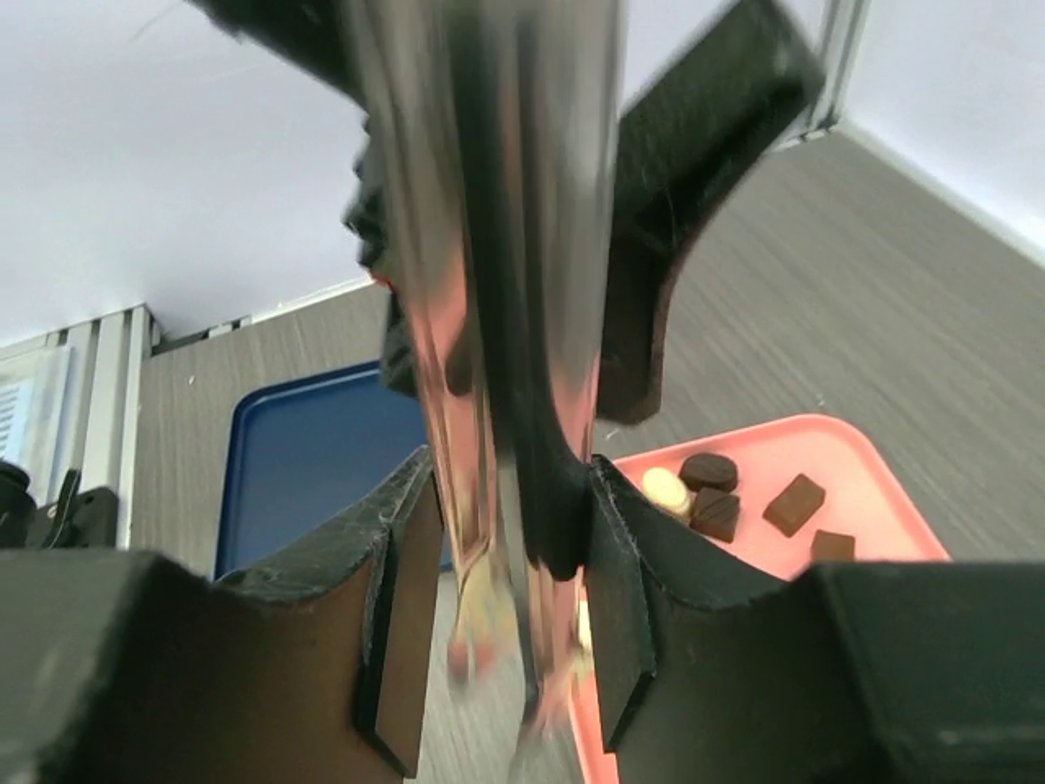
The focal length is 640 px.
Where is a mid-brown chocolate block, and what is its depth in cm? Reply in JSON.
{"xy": [795, 505], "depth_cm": 37.2}
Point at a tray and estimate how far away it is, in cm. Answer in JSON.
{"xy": [869, 507], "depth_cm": 37.8}
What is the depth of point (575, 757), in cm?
31.7
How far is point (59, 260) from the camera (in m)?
0.537
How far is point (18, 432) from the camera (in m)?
0.509
